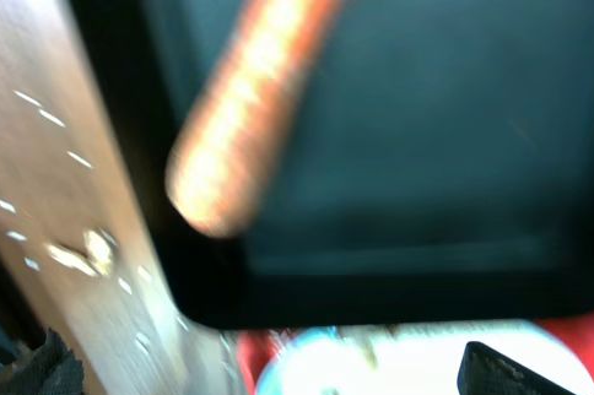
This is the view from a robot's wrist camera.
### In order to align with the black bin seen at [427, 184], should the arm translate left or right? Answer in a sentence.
For the black bin seen at [427, 184], it's right.

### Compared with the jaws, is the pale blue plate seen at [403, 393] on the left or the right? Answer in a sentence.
That's right.

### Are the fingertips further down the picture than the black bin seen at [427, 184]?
Yes.

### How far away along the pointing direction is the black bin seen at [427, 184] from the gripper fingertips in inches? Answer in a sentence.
That'd be 3.9 inches.

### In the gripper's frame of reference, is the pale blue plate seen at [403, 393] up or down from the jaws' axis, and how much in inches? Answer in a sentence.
Offset is 5.1 inches down.

